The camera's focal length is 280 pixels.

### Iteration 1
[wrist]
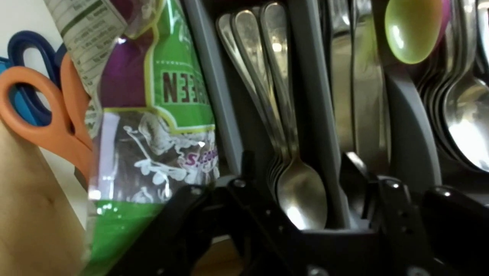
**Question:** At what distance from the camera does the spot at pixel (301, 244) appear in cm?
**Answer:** 7.9 centimetres


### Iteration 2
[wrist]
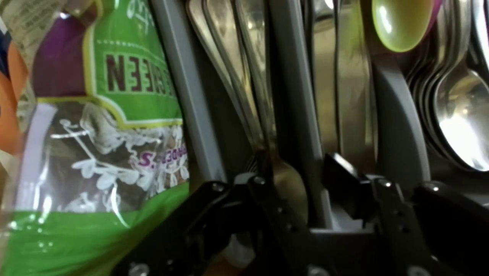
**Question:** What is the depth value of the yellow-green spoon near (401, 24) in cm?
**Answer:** 16.2 centimetres

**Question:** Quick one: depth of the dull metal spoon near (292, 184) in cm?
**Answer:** 18.3 centimetres


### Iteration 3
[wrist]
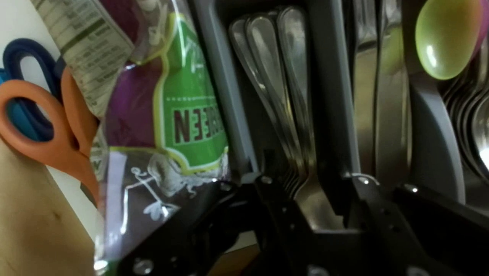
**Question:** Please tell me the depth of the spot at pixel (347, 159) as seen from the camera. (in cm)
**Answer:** 17.4 centimetres

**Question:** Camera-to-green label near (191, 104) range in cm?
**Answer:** 11.2 centimetres

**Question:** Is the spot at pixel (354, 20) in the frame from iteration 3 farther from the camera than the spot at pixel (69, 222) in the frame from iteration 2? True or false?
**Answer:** true

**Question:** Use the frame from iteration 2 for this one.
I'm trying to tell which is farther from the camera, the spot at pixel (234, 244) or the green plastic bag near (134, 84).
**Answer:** the spot at pixel (234, 244)

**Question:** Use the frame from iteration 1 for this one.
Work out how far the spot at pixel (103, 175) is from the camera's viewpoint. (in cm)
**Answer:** 10.9 centimetres

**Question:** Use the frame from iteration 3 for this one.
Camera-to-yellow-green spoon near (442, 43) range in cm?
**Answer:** 16.2 centimetres

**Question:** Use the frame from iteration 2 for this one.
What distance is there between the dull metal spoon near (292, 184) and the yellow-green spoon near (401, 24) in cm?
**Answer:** 11.4 centimetres

